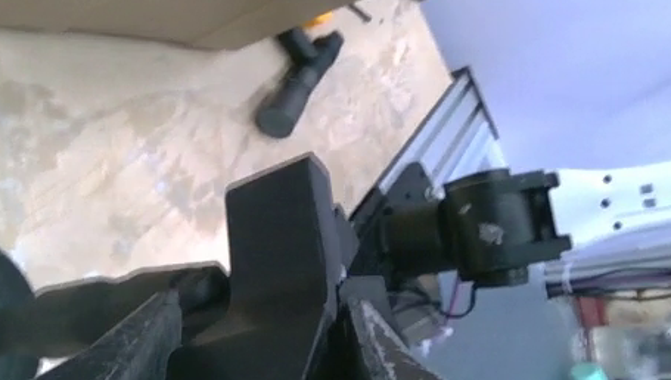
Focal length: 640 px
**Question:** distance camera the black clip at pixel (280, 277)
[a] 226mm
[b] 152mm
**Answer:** b

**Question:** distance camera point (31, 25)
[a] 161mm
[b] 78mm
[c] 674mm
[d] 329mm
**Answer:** d

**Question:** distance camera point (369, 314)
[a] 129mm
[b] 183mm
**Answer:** a

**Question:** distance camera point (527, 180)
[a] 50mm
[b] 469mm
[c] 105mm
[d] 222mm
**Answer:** b

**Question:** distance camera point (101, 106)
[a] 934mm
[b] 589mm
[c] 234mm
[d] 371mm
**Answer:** d

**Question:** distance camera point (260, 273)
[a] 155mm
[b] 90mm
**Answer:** a

